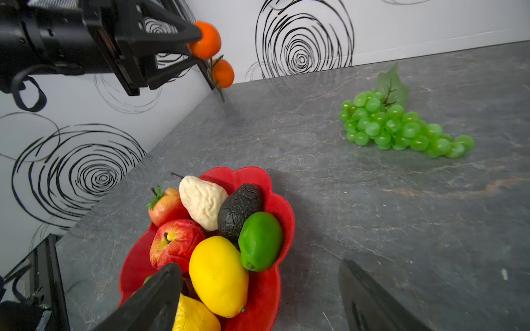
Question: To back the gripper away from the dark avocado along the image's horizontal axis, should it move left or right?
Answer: right

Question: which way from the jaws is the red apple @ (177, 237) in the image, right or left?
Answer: left

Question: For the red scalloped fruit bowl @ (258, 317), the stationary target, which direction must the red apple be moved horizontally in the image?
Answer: right

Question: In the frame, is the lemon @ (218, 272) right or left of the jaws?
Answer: left

